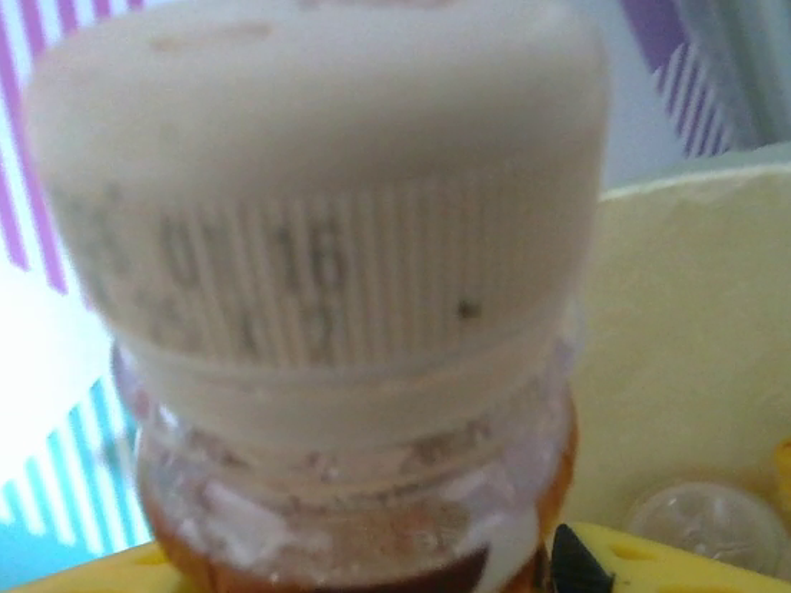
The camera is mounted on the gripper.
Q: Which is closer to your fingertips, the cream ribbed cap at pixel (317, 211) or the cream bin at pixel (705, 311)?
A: cream ribbed cap
